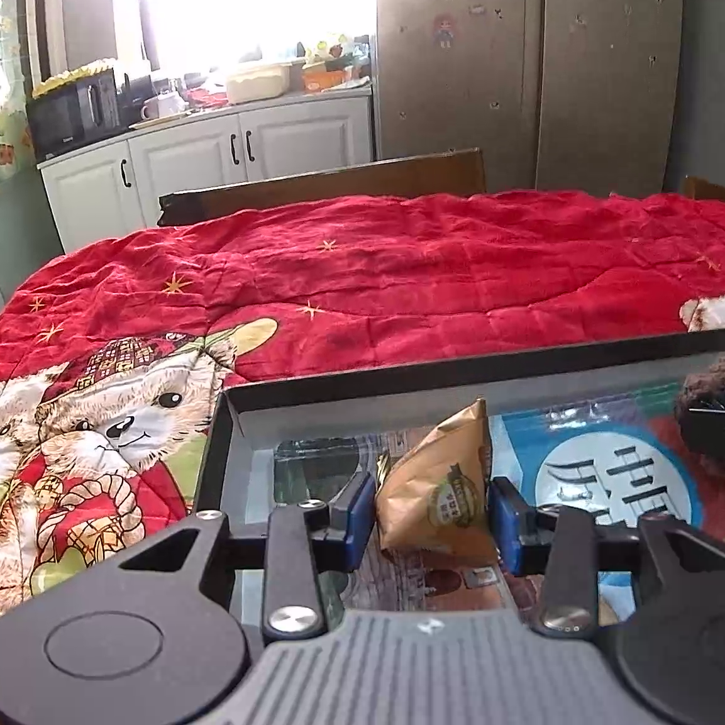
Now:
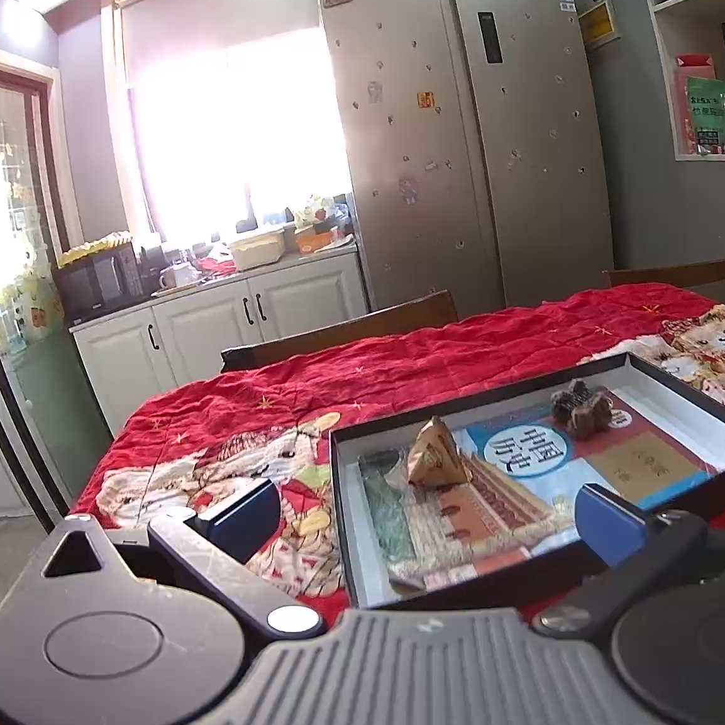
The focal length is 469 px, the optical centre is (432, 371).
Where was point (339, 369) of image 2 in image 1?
[300, 239]
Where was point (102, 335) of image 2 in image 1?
[71, 171]
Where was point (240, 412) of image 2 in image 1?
[136, 297]
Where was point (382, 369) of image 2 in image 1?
[365, 249]
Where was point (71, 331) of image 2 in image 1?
[39, 167]
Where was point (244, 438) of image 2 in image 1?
[123, 349]
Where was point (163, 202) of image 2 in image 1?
[160, 29]
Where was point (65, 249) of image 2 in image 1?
[43, 79]
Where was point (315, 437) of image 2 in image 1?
[224, 367]
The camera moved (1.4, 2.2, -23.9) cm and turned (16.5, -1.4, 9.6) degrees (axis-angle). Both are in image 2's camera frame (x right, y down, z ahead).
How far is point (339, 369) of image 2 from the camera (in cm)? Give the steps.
Match in image 1: (300, 239)
Lens distortion: too large to triangulate
Estimated depth ≈ 64.4 cm
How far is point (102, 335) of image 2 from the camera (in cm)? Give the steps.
Match in image 1: (71, 171)
Lens distortion: too large to triangulate
Estimated depth ≈ 168.7 cm
